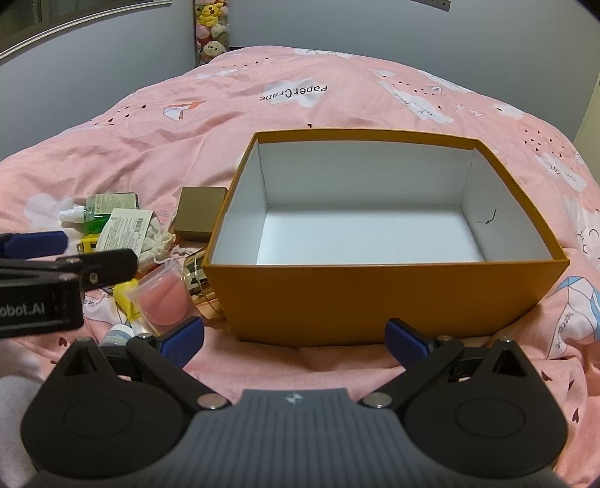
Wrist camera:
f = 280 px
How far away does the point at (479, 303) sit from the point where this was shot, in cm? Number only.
18.9
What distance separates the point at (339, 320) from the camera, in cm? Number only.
21.0
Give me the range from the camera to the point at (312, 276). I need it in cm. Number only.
17.4
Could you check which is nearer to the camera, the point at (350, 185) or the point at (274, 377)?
point at (274, 377)
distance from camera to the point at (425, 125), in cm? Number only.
56.4
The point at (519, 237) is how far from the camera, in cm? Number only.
22.0
